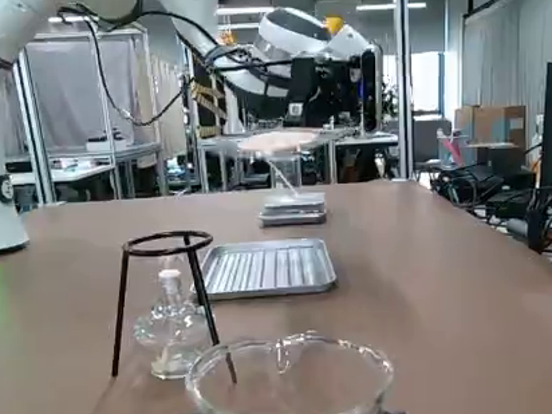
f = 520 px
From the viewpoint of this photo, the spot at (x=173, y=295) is 48.8 cm away.
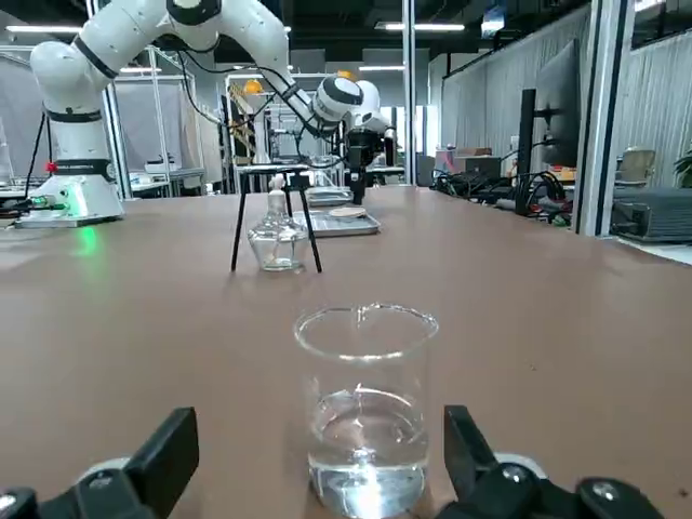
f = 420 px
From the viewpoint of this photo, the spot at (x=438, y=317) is 36.4 cm away.
